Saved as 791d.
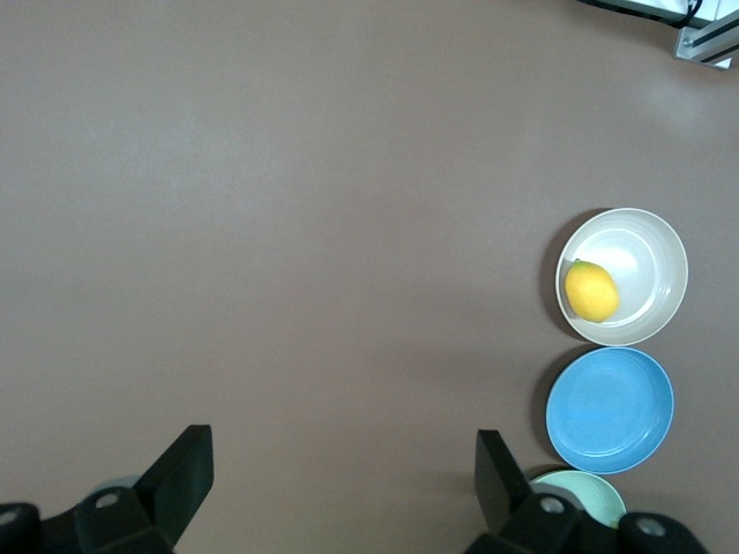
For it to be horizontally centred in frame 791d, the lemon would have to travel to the left.
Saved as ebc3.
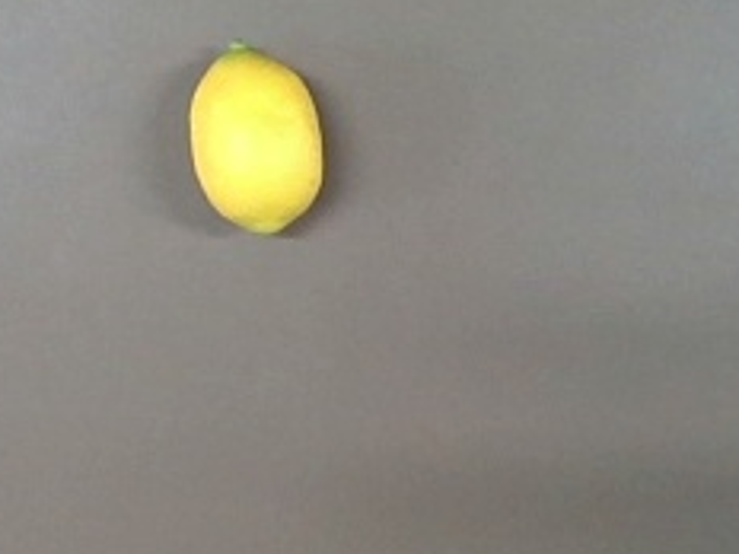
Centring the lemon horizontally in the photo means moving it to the right.
